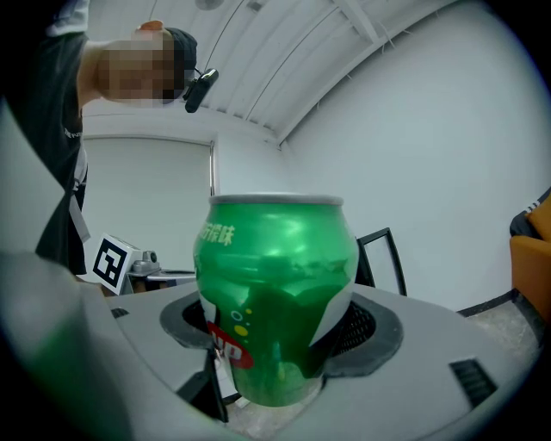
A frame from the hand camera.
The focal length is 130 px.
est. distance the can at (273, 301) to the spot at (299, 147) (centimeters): 204
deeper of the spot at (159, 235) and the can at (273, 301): spot at (159, 235)
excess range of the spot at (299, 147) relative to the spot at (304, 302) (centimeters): 170
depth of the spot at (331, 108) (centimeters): 124
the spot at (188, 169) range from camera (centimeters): 122
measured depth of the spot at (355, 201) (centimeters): 120
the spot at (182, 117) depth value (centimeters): 109
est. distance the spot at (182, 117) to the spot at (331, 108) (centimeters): 179
